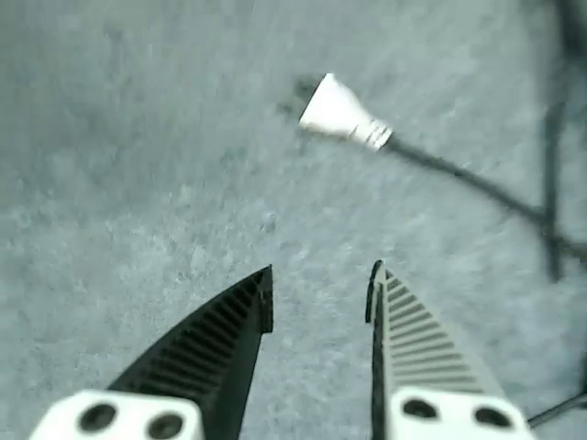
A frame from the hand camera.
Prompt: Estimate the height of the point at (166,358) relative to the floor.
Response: 0.117 meters

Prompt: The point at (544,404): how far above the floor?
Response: 0.000 meters

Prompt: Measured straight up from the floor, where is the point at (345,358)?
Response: 0.000 meters

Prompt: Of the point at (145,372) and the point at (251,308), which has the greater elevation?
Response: the point at (145,372)

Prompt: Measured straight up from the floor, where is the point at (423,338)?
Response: 0.106 meters

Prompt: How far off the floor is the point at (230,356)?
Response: 0.112 meters

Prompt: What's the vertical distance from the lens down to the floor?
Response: 0.195 meters

